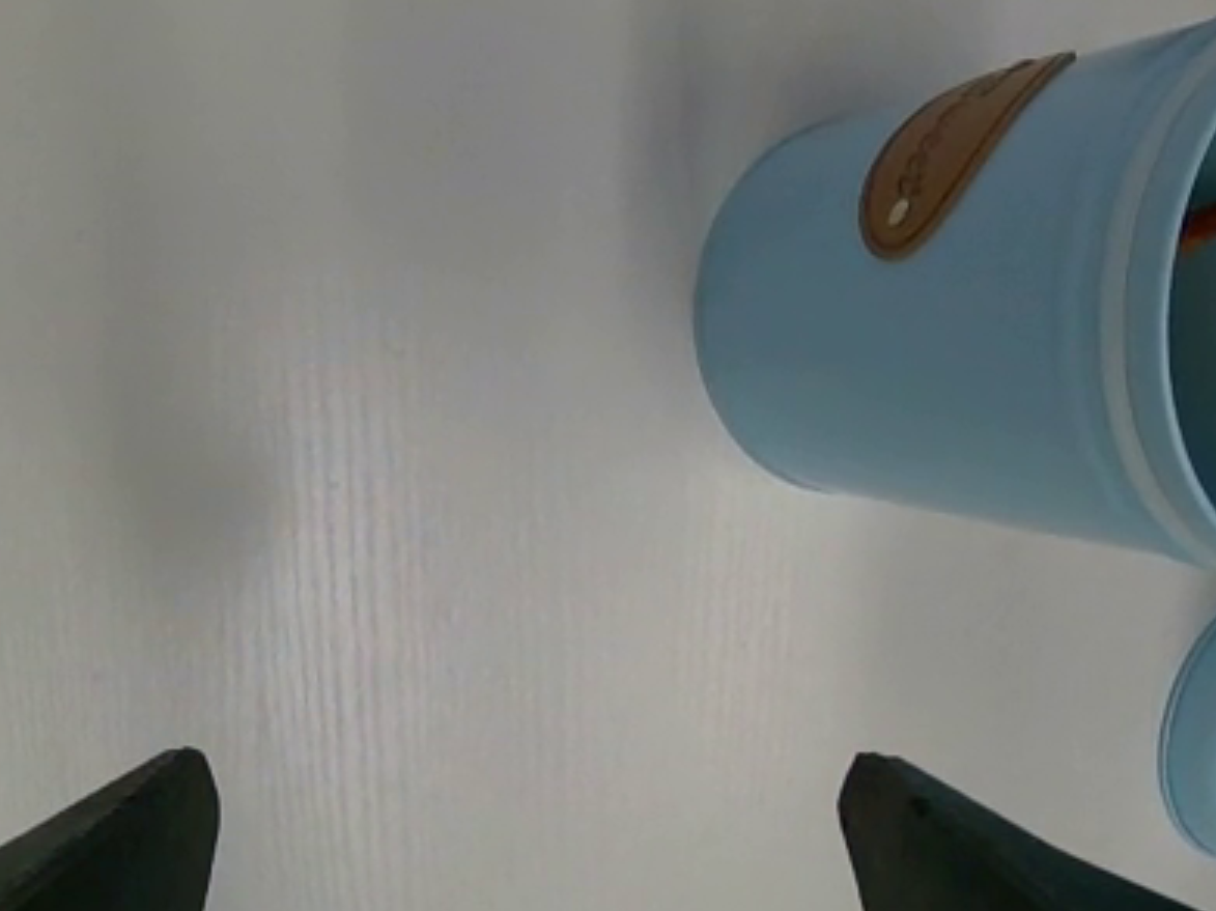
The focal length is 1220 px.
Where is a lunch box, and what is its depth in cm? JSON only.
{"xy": [1009, 337], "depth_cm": 23.0}
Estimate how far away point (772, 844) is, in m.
0.379
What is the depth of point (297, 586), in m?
0.305
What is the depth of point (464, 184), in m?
0.300
